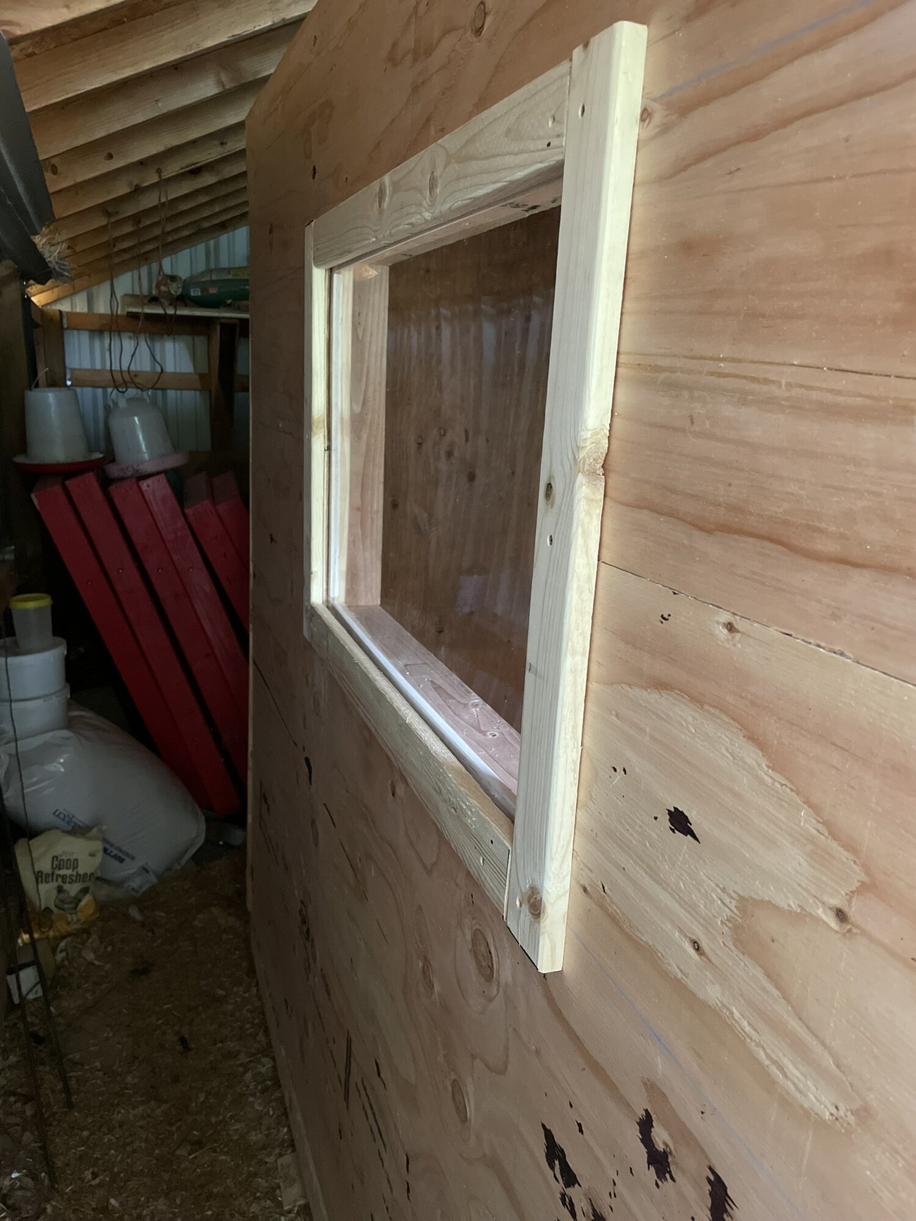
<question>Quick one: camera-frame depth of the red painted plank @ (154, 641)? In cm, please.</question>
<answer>approximately 274 centimeters</answer>
